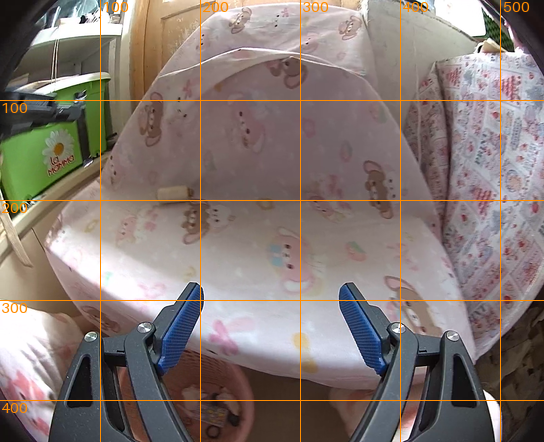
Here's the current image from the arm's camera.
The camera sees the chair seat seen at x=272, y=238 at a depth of 223 millimeters.
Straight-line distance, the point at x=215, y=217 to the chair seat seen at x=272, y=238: 80 millimeters.
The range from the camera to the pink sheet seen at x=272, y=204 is 279 millimeters.
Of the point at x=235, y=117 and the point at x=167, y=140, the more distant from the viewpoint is the point at x=167, y=140.
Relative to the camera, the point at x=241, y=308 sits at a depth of 152 millimeters.
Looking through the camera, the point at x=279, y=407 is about 371 millimeters away.
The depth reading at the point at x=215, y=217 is 252 millimeters.
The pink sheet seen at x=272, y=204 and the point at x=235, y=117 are 131 millimeters apart.
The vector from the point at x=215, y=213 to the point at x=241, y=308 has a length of 142 millimeters.
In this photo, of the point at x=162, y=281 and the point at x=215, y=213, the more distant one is the point at x=215, y=213.
